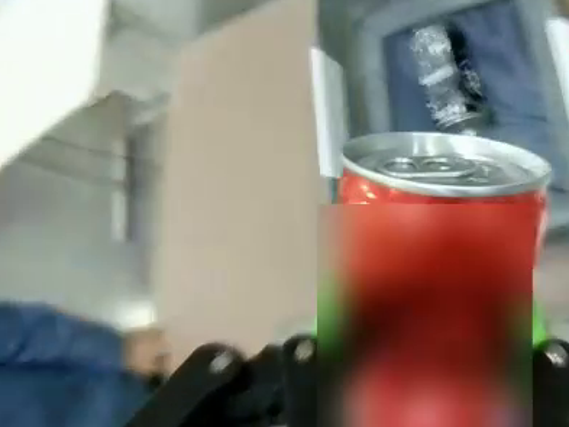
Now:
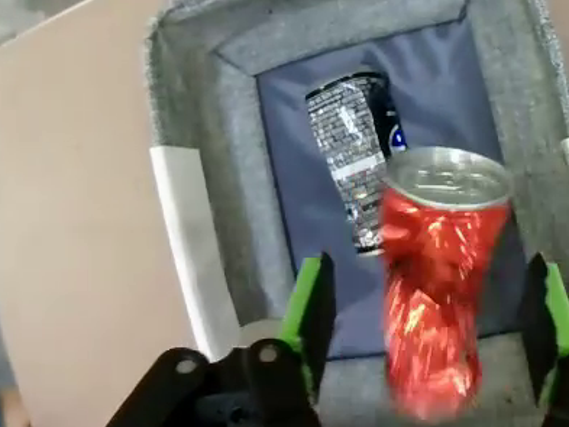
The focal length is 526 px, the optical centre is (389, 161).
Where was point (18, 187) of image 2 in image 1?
[203, 125]
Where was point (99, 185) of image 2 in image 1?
[267, 117]
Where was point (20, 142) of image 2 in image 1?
[210, 95]
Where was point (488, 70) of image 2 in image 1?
[527, 23]
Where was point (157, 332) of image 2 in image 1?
[290, 215]
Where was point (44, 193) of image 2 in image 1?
[223, 127]
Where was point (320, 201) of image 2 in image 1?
[417, 112]
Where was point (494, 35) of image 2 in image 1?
[530, 0]
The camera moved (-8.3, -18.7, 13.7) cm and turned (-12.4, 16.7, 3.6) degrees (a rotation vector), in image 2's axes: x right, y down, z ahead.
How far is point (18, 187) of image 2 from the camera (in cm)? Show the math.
Same point in image 1: (203, 125)
Lens distortion: too large to triangulate
Depth by eye: about 42.2 cm
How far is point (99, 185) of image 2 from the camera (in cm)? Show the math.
Same point in image 1: (267, 117)
Lens distortion: too large to triangulate
Depth by eye: about 40.1 cm
